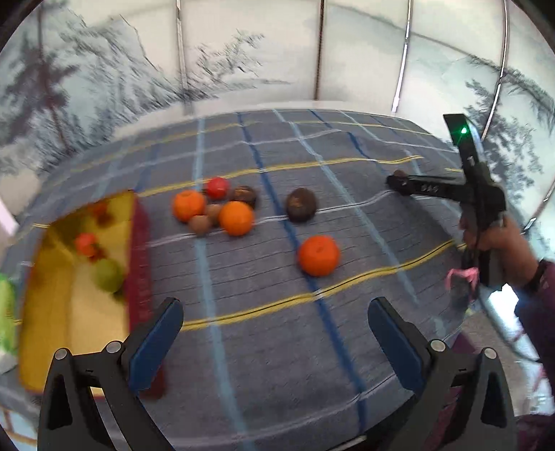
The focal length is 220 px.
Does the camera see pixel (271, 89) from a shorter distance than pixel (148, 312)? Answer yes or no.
No

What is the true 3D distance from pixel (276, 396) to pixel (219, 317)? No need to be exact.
Approximately 87 mm

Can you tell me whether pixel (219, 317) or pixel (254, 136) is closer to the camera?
Pixel (219, 317)

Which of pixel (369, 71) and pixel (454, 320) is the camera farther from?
Pixel (369, 71)

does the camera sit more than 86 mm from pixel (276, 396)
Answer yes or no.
Yes

